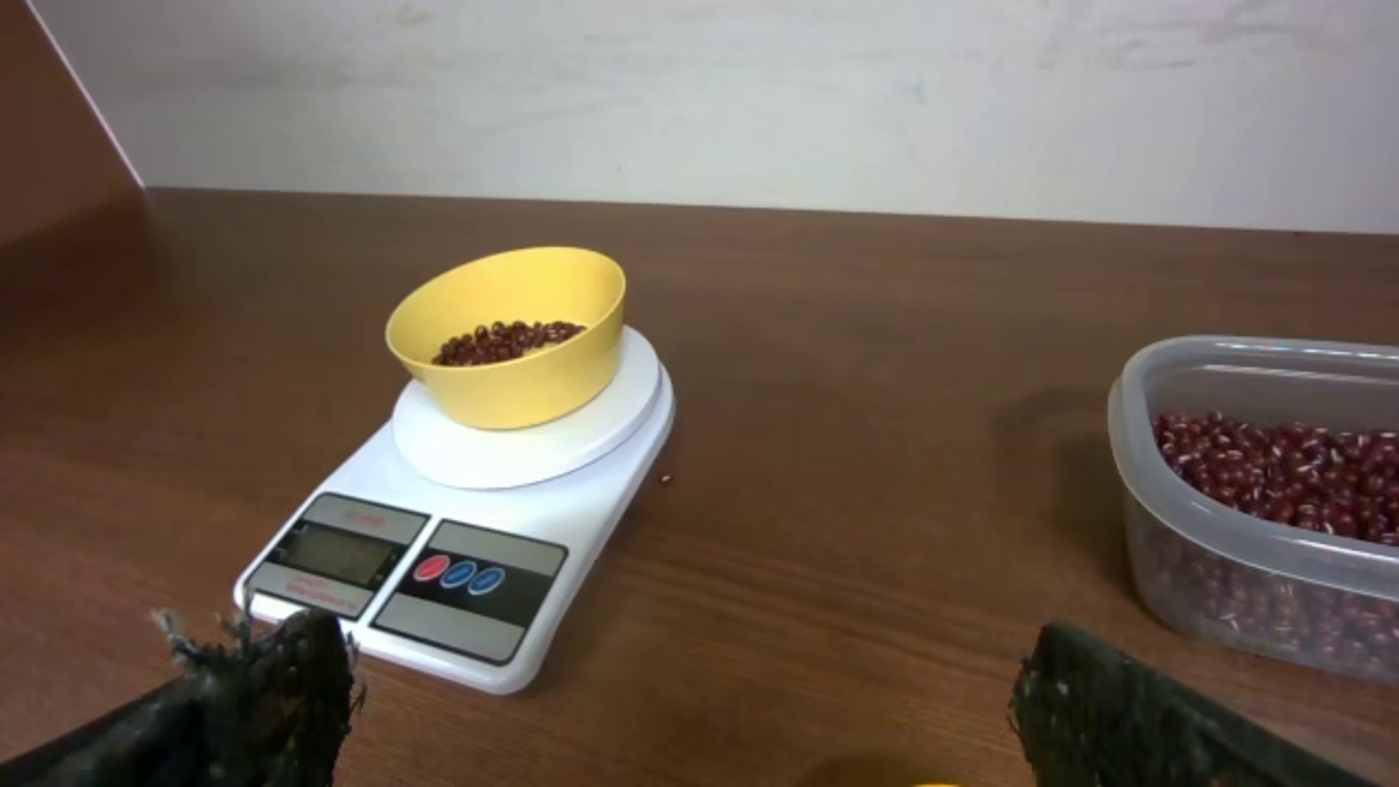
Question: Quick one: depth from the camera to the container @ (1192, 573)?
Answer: 9.4 inches

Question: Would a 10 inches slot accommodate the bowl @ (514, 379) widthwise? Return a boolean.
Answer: true

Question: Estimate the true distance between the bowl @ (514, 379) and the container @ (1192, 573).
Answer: 10.5 inches

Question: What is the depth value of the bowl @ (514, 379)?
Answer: 12.2 inches

